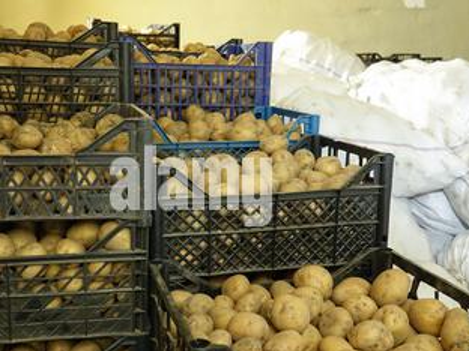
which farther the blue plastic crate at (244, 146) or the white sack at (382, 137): The white sack.
